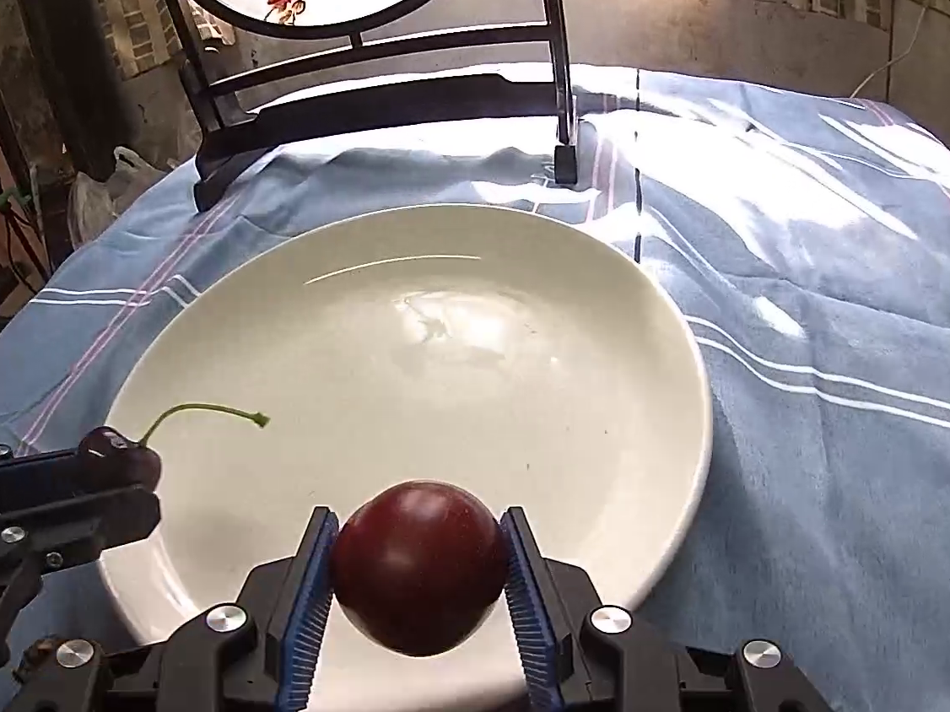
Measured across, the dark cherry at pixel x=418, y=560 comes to 3.7 cm.
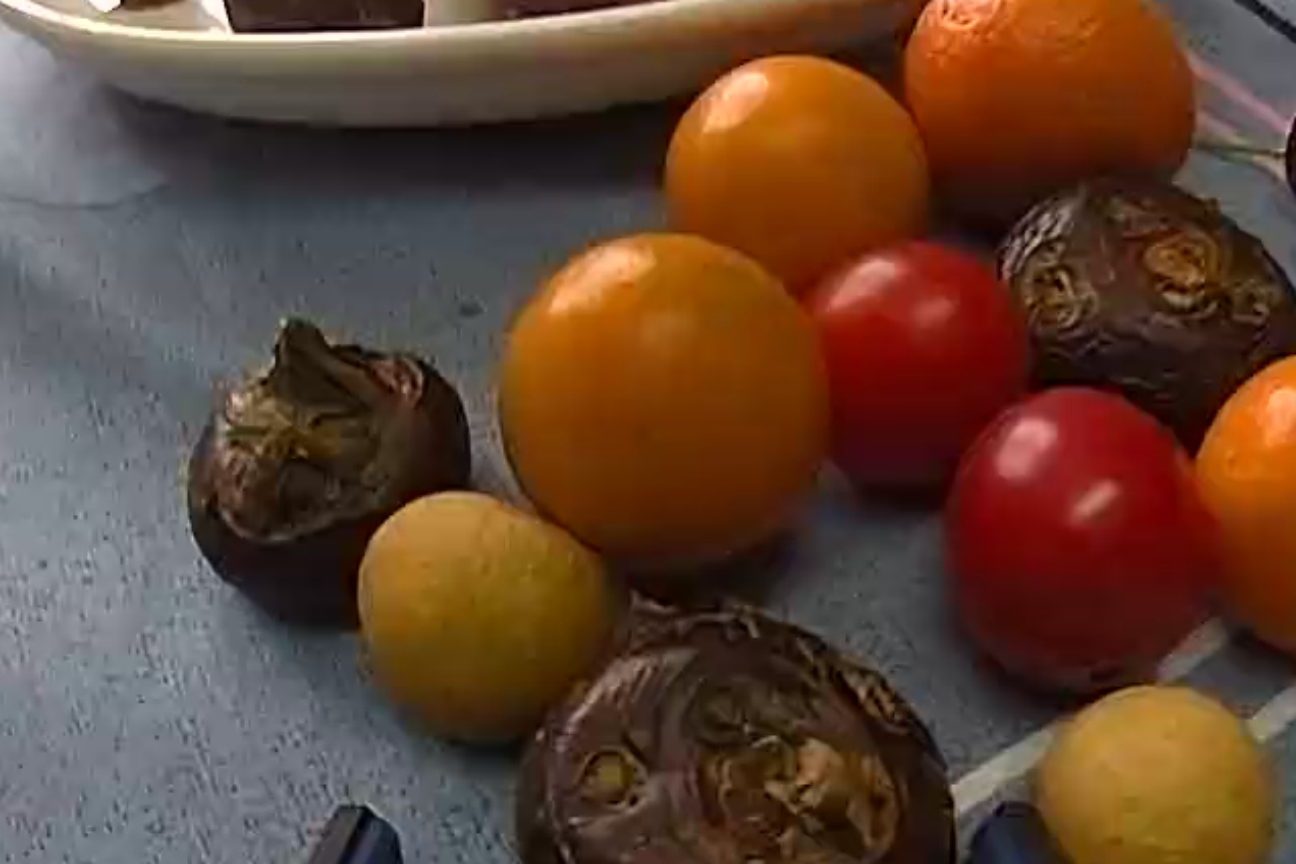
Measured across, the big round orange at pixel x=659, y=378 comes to 3.5 cm.
